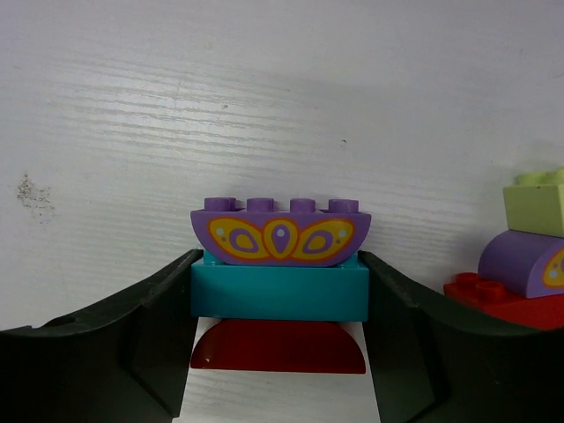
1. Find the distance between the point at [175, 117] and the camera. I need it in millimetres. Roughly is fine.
about 151 mm
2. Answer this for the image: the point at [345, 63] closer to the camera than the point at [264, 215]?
no
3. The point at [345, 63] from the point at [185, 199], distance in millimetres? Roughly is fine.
about 91 mm
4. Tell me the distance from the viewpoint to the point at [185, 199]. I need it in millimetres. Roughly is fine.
about 152 mm
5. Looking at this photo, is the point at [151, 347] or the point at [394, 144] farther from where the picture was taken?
the point at [394, 144]
